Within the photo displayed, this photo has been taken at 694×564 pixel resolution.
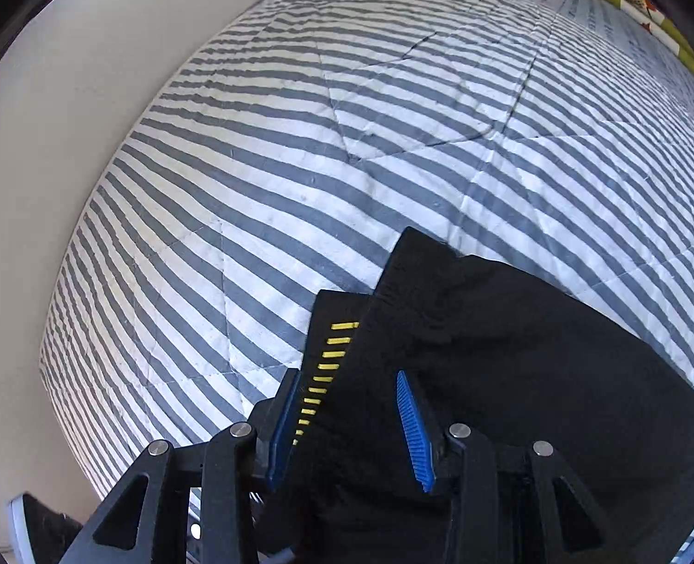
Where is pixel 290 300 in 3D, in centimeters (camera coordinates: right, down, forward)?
(-3.3, 1.1, 16.1)

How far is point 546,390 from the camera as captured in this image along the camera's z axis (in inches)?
4.70

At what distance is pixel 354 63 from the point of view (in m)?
0.193

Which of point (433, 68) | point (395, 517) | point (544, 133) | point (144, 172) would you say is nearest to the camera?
point (395, 517)

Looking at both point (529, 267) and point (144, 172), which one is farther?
point (144, 172)

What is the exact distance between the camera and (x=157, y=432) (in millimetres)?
165

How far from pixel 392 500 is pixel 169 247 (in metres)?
0.235

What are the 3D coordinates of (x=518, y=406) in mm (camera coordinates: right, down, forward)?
(93, 66, 121)

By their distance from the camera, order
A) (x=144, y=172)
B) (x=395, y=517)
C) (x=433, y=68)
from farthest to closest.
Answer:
1. (x=144, y=172)
2. (x=433, y=68)
3. (x=395, y=517)

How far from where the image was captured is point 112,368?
18.7 centimetres

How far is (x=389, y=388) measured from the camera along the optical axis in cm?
13.3

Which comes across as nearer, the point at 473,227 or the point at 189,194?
the point at 473,227

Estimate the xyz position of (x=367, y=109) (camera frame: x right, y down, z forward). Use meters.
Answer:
(0.015, -0.126, 0.178)

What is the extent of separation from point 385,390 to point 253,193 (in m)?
0.151

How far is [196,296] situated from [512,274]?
198 millimetres

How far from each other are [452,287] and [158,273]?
0.211 meters

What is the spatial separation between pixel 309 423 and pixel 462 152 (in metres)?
0.185

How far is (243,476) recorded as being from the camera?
5.5cm

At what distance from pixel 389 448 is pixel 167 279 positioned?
0.191 m

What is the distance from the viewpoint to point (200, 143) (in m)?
0.209

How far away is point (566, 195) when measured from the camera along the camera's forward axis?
13.9 centimetres

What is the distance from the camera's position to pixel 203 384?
16.3 centimetres

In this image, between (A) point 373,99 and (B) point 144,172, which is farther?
(B) point 144,172
